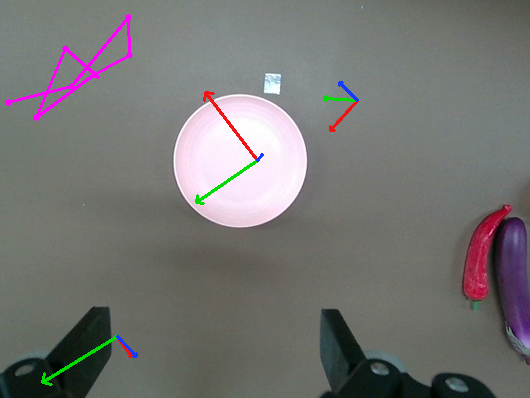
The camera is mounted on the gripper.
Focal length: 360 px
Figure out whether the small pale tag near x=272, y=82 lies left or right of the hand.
In this image, the small pale tag near x=272, y=82 sits on the gripper's right.
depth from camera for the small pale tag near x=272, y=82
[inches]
The small pale tag near x=272, y=82 appears at a camera distance of 21.2 inches.
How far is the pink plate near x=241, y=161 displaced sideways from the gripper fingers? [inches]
The left-right offset of the pink plate near x=241, y=161 with respect to the end effector is 0.5 inches right.
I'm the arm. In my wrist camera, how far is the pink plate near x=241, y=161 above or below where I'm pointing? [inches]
The vertical component of the pink plate near x=241, y=161's offset from the gripper axis, in the wrist image, is 2.3 inches up.
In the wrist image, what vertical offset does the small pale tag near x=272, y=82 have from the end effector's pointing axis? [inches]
Measured in the wrist cam image, the small pale tag near x=272, y=82's vertical distance from the end effector's aim line is 7.0 inches up.
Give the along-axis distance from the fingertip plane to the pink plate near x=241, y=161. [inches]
The along-axis distance from the fingertips to the pink plate near x=241, y=161 works out to 15.3 inches.
